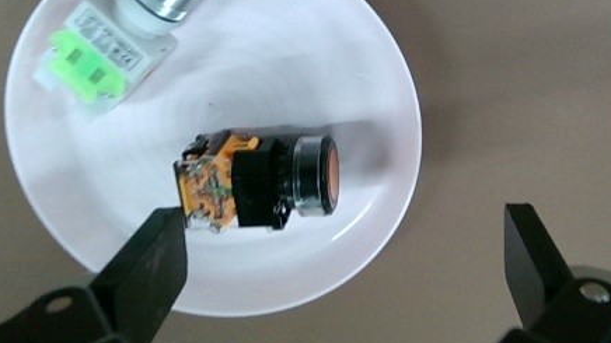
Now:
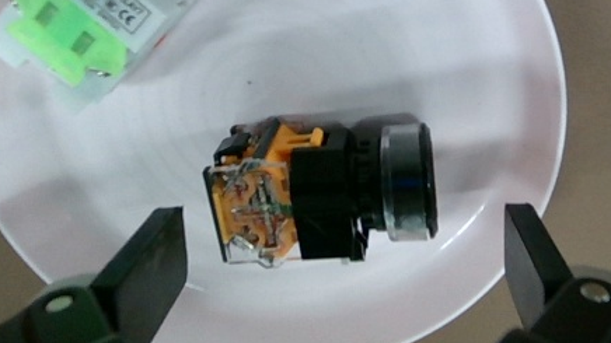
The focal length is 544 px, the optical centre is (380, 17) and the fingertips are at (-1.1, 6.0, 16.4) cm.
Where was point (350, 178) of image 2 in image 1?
[272, 171]
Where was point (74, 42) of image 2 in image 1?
[91, 75]
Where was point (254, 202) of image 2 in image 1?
[207, 186]
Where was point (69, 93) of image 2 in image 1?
[85, 108]
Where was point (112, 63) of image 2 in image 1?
[115, 89]
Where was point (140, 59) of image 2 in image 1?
[134, 86]
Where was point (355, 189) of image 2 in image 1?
[275, 179]
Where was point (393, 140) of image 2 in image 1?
[303, 147]
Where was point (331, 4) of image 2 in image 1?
[267, 52]
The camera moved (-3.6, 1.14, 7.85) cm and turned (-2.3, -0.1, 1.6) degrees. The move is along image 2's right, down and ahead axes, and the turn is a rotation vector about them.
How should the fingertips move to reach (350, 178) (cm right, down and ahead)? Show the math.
Match in image 1: (272, 171)
Lens distortion: small
Corrected for the turn = (272, 171) rotated by (2.3, 0.1, -1.6) degrees = (278, 151)
Parallax in x = 278 - 350 = -72 px
Pixels from centre = 278 - 380 = -102 px
Depth = (focal length × move right - pixels from centre × move ahead) / parallax = (544 × (-3.6) - (-102) × 7.85) / (-72) = (-1958.4 - (-800.7)) / (-72) = -1157.7 / (-72) = 16.1 cm
Right of the camera = (x - centre x) × depth / focal length = (350 - 380) × 16.1 / 544 = -0.9 cm
Down from the camera = (y - centre y) × depth / focal length = (178 - 17) × 16.1 / 544 = 4.8 cm
From the fingertips = (right, down, depth) - fingertips = (-0.9, 4.8, 16.1) - (-1.1, 6.0, 16.4) = (0.2, -1.2, -0.3) cm
If I closed now, would that point be between the fingertips? maybe
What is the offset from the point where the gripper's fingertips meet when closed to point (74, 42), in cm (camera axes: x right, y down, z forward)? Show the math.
Match in image 1: (91, 75)
Lens distortion: small, but the parallax is too slight for a reliable depth
Depth by eye ≈ 14.6 cm
Right of the camera = (x - centre x) × depth / focal length = (74 - 380) × 14.6 / 544 = -8.2 cm
Down from the camera = (y - centre y) × depth / focal length = (42 - 17) × 14.6 / 544 = 0.7 cm
From the fingertips = (right, down, depth) - fingertips = (-8.2, 0.7, 14.6) - (-1.1, 6.0, 16.4) = (-7.1, -5.3, -1.8) cm
If I closed now, would that point be between the fingertips? no
